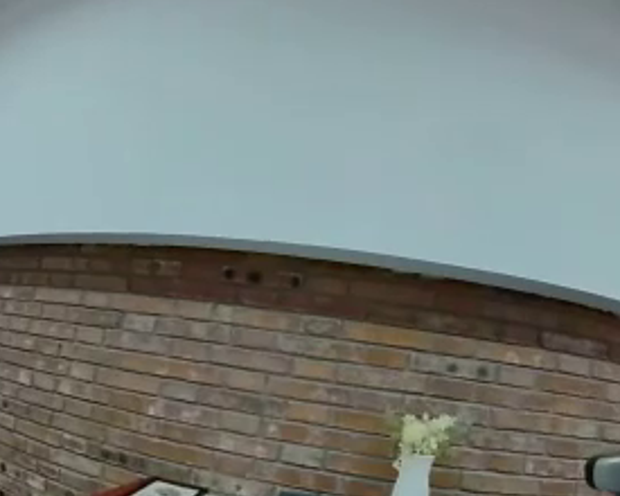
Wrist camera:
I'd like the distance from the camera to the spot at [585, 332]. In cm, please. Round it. 81cm
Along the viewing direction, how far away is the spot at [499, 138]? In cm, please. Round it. 87cm
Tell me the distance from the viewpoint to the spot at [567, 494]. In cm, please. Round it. 63cm
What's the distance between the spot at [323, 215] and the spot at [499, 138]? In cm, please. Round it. 51cm
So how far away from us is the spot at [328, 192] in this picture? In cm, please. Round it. 87cm
